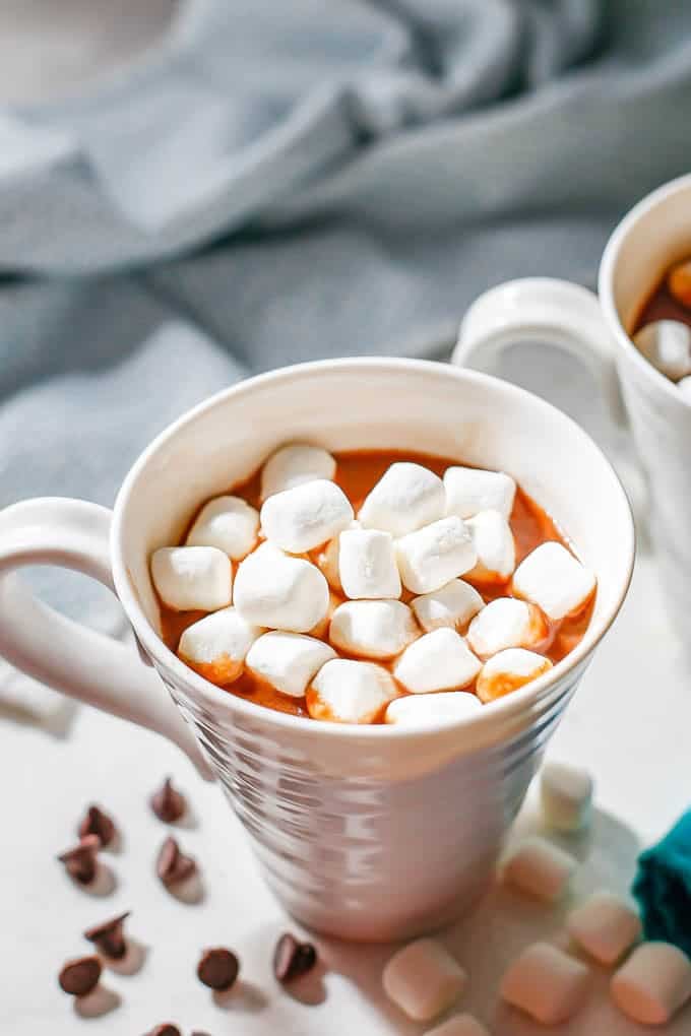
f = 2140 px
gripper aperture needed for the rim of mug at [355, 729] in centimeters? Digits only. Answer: 8
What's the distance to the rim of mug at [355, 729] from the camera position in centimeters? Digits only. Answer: 34
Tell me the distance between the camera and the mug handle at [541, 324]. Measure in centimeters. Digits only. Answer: 44
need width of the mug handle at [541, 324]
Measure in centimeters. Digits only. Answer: 3
